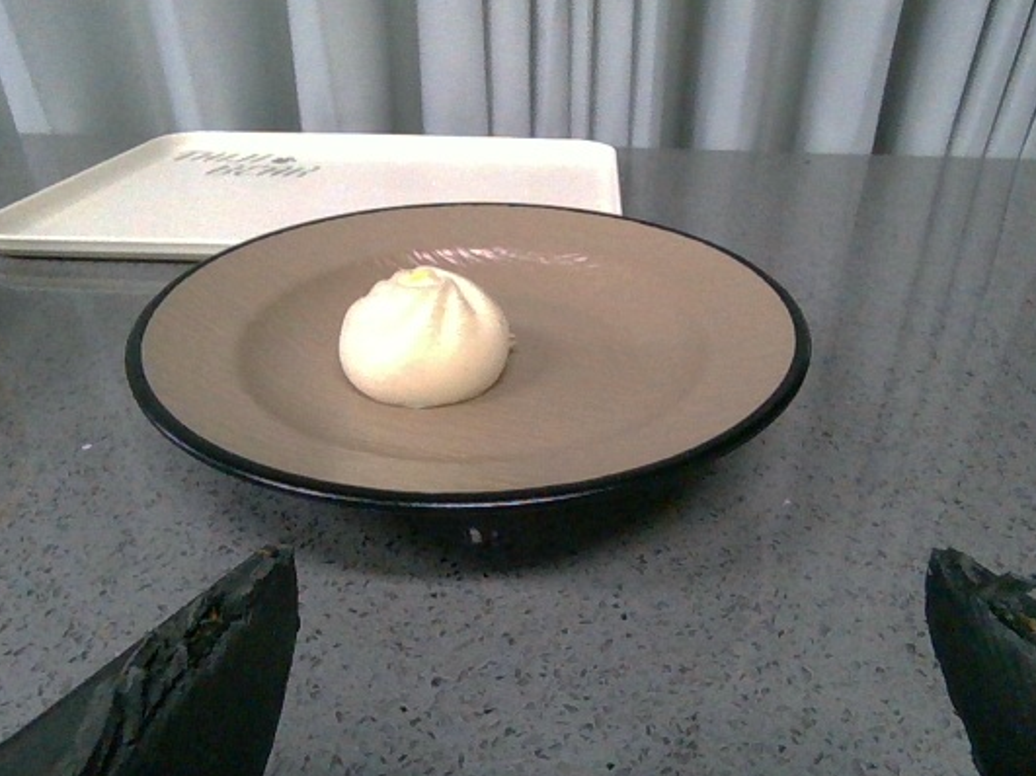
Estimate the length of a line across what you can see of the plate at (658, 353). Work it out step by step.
Physical size ≈ 20.9 cm
Edges: (127, 355), (808, 355)
Size in the image = 808 - 127 = 681 px
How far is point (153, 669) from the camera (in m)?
0.073
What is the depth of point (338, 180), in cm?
58.6
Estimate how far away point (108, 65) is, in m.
0.718
